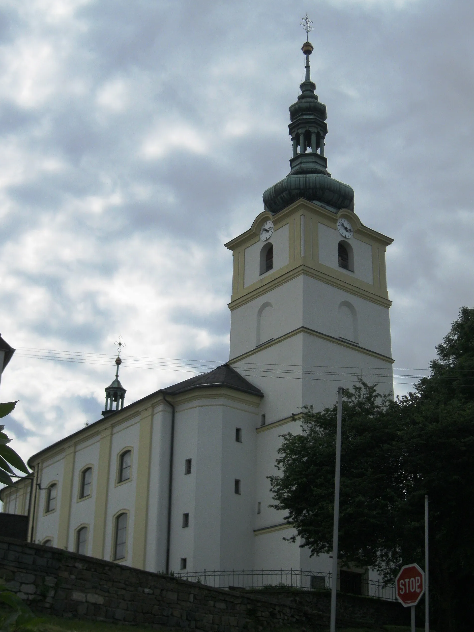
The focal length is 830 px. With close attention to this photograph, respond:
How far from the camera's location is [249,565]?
115 feet

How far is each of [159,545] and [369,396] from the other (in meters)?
12.5

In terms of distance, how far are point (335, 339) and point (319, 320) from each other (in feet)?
3.86

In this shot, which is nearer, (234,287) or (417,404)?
(417,404)

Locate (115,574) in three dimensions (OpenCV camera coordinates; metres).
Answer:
(-2.65, 5.67, 18.33)

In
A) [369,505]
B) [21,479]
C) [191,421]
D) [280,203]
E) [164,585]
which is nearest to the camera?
[21,479]

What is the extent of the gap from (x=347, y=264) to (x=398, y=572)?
21.0 metres

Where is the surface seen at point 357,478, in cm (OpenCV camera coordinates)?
(367, 498, 2548)

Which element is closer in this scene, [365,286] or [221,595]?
[221,595]

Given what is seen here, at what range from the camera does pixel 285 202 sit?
144 ft

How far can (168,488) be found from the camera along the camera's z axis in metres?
36.9

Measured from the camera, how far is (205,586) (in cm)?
2017

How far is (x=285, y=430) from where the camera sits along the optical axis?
36304mm

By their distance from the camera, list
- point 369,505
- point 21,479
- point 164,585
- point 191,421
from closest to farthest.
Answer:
point 21,479 < point 164,585 < point 369,505 < point 191,421

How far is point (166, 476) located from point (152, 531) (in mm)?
2431

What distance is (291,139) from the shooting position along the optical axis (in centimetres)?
4762

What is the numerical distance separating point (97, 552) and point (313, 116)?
2620cm

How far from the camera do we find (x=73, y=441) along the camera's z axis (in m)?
46.4

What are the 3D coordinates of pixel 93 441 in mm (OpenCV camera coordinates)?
(-7661, 6699, 44699)

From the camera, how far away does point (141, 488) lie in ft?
124

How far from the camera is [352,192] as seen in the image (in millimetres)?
45253

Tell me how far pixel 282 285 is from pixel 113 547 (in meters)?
14.8

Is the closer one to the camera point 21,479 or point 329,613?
point 21,479
